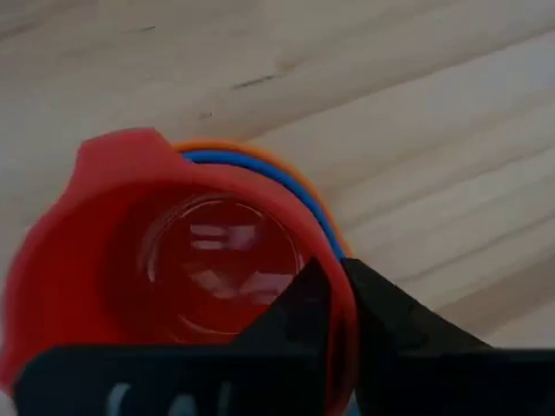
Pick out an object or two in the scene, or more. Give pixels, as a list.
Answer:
- blue cup [279,175]

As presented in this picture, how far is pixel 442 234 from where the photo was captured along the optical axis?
0.613ft

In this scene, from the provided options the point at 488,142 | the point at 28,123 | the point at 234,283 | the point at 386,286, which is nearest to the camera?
the point at 386,286

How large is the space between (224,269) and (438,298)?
12.3cm

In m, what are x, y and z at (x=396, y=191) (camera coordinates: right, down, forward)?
(0.058, -0.008, 0.180)

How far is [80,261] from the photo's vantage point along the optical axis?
113mm

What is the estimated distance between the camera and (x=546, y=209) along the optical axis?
0.193m

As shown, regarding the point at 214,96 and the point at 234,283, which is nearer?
the point at 234,283

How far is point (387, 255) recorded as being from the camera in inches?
7.29

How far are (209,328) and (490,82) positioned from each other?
17.1cm

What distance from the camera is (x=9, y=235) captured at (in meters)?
0.162

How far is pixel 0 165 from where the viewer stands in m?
0.157

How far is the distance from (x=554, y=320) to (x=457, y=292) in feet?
0.230

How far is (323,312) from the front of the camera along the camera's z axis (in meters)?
0.070

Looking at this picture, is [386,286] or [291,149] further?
[291,149]

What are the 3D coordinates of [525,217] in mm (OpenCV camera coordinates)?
(134, 5, 192)

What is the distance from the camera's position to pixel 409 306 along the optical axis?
7.1cm

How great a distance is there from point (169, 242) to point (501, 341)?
0.191 meters
